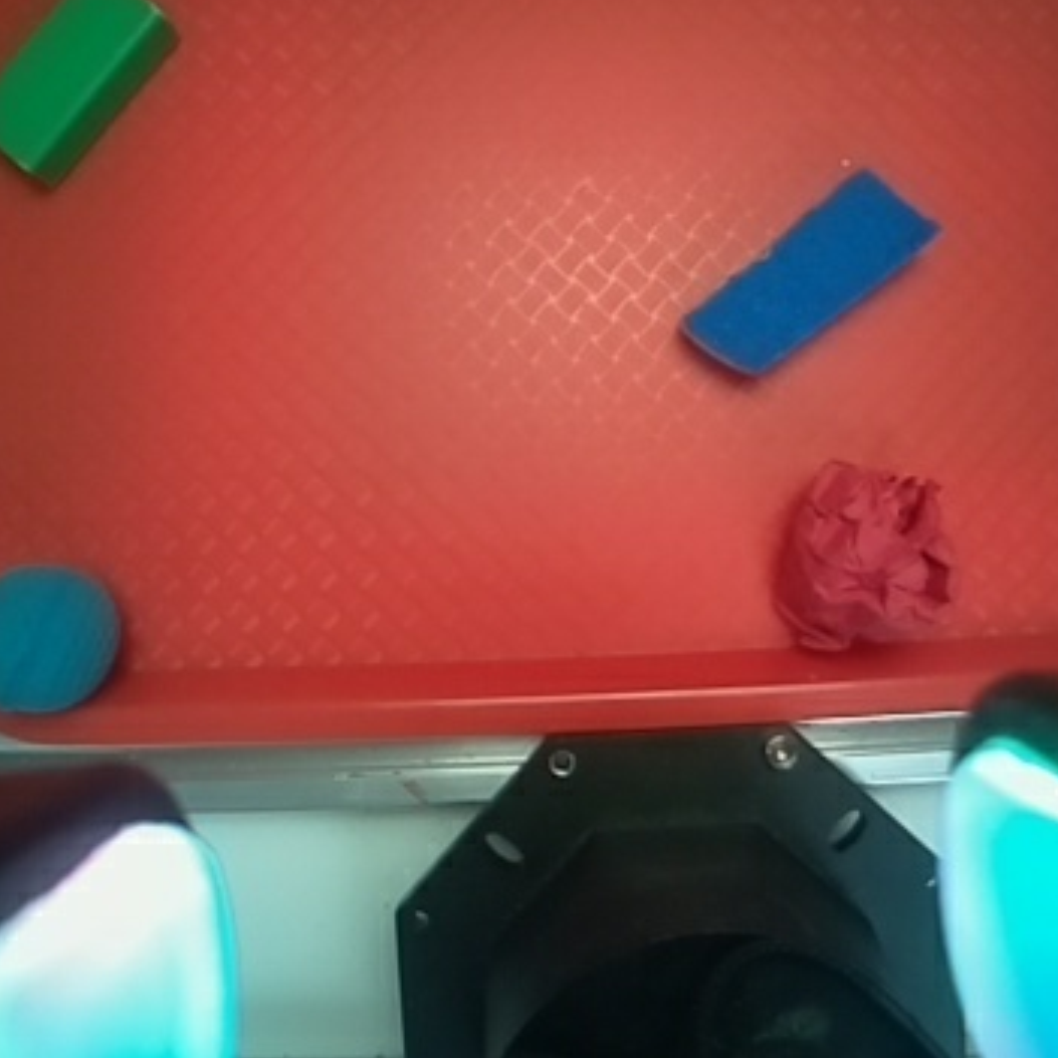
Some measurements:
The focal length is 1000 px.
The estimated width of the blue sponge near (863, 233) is 2.7 centimeters.
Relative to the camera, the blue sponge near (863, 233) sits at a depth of 28.1 centimeters.
